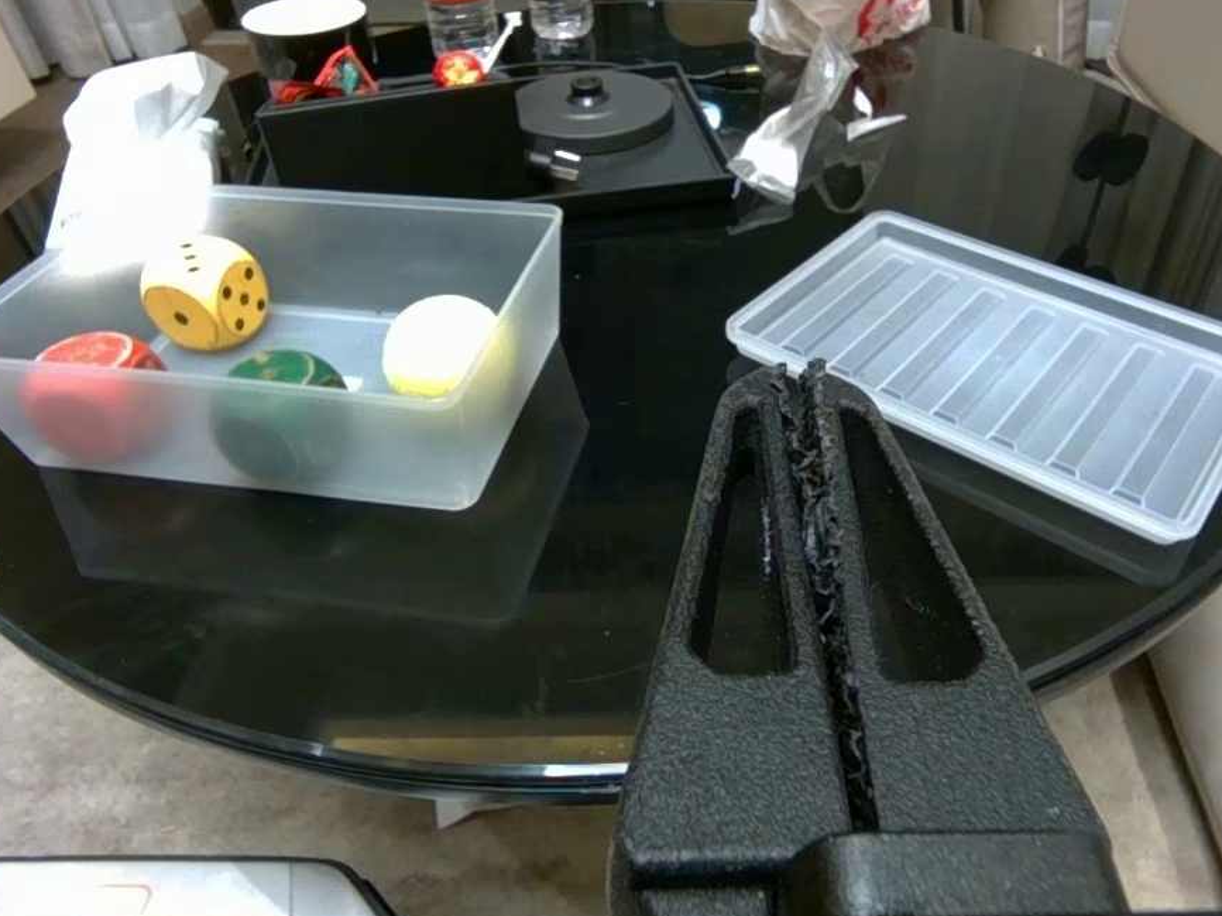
camera-to-yellow die distance (inches) = 19.5
the yellow die_width (inches) = 2.5
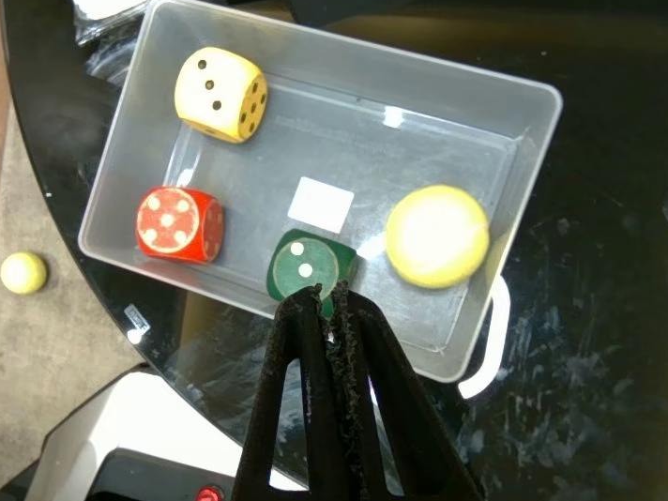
camera-to-red die at <180, 213> distance (inches) = 16.1
the red die at <180, 213>_width (inches) = 2.4
